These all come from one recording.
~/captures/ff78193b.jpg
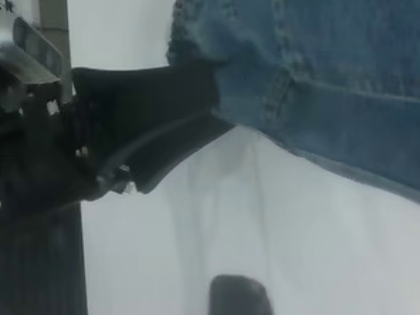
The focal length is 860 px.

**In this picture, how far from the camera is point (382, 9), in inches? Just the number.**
12.4

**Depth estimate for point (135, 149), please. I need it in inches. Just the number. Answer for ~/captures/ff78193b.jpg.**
16.4

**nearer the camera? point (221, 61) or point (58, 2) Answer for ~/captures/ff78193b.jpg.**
point (221, 61)

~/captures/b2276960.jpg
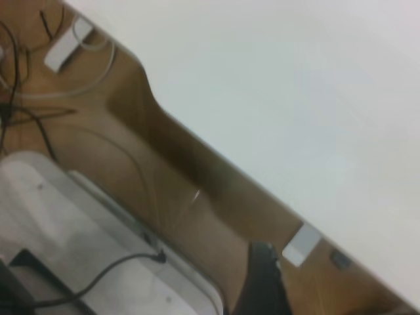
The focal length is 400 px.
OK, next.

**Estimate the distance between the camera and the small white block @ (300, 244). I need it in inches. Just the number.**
15.2

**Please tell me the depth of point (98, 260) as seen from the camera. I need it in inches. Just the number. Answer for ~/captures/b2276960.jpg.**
15.2

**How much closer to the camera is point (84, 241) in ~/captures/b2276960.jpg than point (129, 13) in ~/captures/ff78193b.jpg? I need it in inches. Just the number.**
11.5

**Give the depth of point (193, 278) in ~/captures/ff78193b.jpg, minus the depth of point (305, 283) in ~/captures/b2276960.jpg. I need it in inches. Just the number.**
9.9

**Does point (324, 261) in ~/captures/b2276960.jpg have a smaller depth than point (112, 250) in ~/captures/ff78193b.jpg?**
yep

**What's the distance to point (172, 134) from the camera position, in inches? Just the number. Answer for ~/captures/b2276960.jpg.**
16.6

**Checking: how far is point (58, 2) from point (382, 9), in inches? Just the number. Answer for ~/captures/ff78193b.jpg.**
53.1

